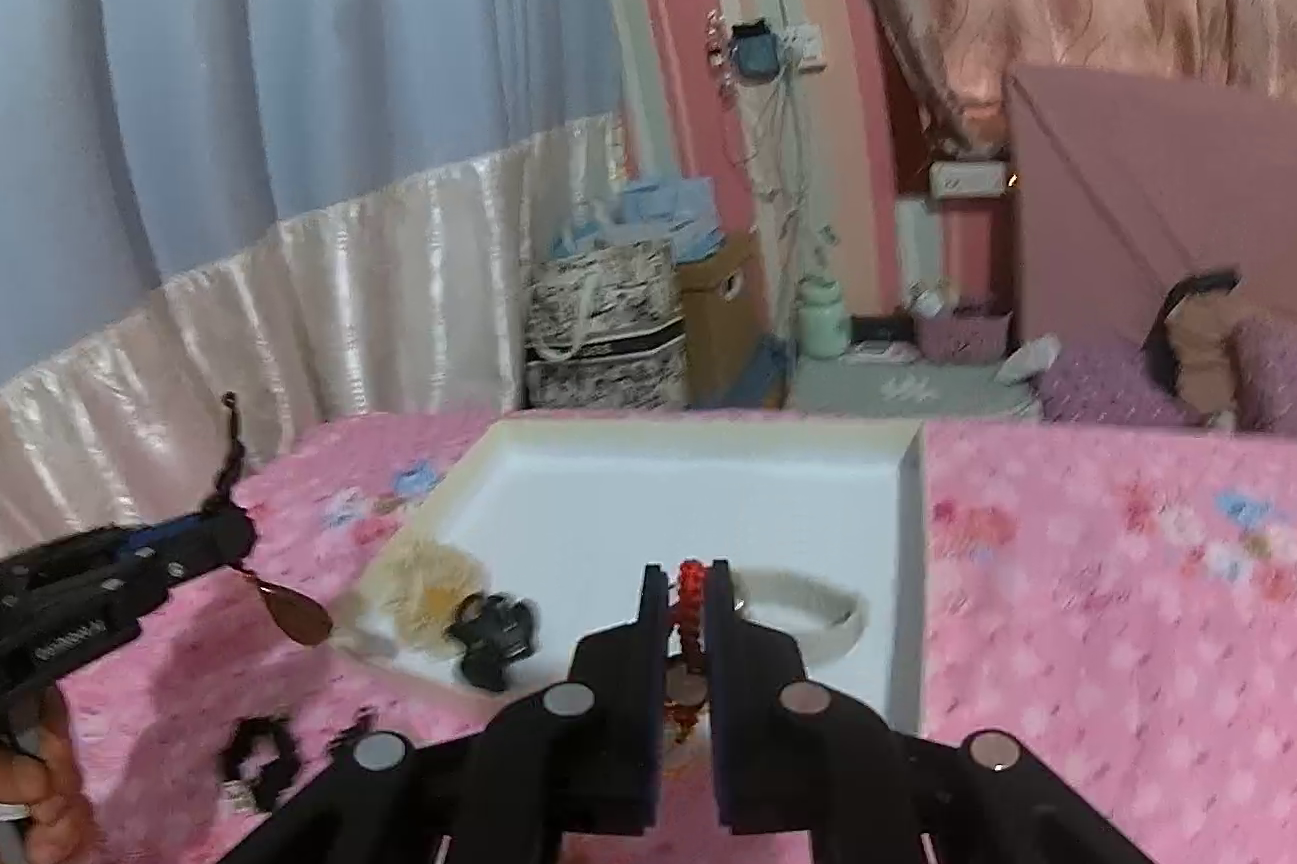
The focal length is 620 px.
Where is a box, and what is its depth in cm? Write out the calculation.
Location: (716, 297)
Endpoints: (715, 252), (724, 394)
Apparent size = sqrt((724 - 715)^2 + (394 - 252)^2) = 142 px
Physical size ≈ 27.1 cm
Distance = focal length * physical size / apparent size = 620 * 27.1 / 142 = 118.3 cm
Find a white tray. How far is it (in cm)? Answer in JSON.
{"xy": [566, 510], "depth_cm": 43.1}
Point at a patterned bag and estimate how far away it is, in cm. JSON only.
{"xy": [605, 329], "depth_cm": 95.6}
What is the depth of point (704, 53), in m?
1.087
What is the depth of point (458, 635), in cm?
30.2
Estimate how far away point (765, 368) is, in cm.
129.0
